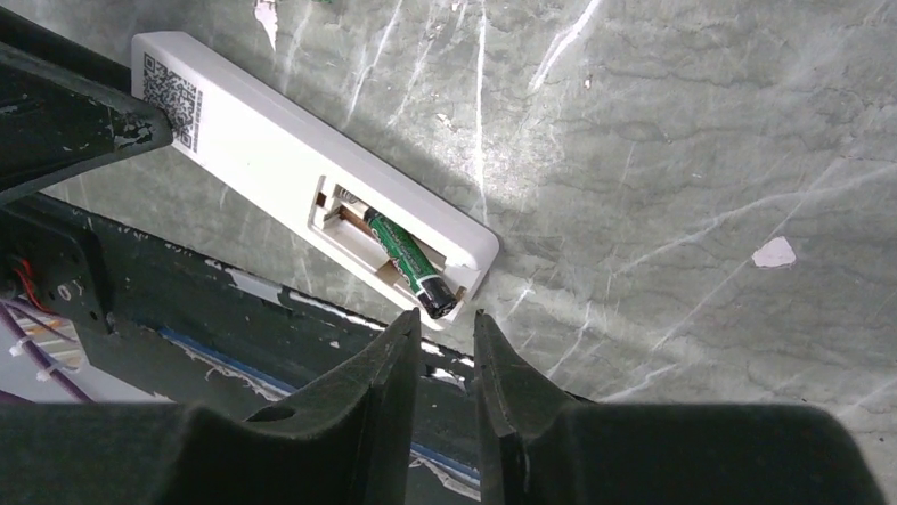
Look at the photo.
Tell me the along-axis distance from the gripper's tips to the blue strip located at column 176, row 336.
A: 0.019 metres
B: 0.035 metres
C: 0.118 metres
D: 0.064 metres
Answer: D
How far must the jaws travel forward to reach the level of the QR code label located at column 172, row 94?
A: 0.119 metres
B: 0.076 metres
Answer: B
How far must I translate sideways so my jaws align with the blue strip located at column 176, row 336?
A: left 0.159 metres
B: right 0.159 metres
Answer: A
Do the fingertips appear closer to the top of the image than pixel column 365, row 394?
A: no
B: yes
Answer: B
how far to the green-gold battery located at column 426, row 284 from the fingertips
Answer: 0.013 metres
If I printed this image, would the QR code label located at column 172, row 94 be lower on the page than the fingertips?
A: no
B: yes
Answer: A
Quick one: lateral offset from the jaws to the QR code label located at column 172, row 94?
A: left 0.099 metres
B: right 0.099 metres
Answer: A
